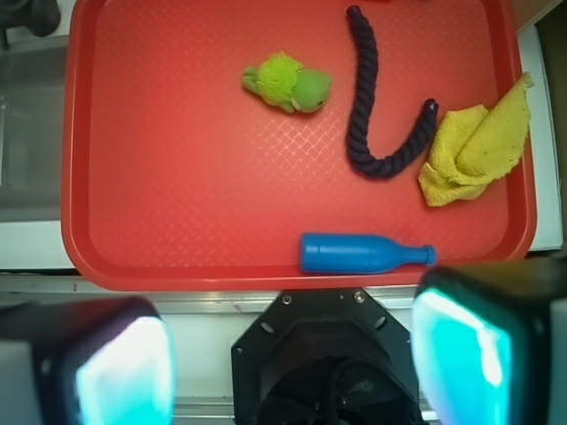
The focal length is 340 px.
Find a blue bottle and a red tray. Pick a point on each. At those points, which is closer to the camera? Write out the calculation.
Blue bottle: pixel (361, 253), depth ≈ 26.3 cm
Red tray: pixel (171, 195), depth ≈ 29.1 cm
Comparison: 26.3 < 29.1
Answer: blue bottle
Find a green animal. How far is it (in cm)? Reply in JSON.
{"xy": [289, 84], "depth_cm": 26.1}
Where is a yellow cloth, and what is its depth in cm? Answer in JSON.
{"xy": [476, 147], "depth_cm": 27.9}
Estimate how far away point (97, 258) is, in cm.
28.4
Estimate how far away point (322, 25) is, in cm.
30.2
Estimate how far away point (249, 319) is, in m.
0.29
